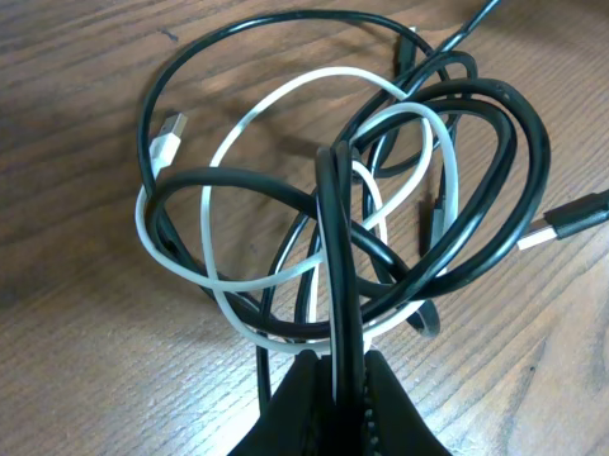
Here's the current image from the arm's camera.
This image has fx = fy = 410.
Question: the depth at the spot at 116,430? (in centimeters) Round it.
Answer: 17 centimeters

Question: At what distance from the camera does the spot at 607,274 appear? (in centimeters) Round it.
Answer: 25 centimeters

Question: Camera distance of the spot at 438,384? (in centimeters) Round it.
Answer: 21 centimeters

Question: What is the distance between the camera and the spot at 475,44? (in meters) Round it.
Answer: 0.26 meters

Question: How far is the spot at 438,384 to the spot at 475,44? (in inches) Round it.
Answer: 8 inches

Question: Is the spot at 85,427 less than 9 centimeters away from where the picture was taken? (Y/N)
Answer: N

